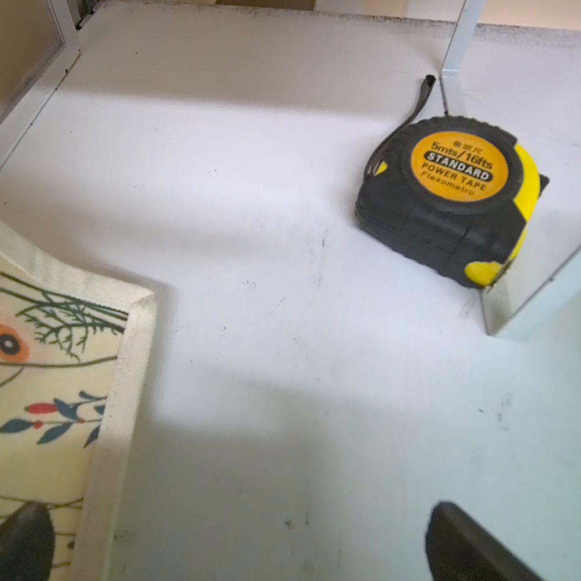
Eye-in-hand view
Prompt: The tape measure seen at x=454, y=185 is the target. How far do I shift sideways and vertically to align?
Response: 96 millimetres to the right and 56 millimetres up

Prompt: What's the approach-axis offset to the tape measure seen at x=454, y=185 from the fingertips?
Response: 111 millimetres

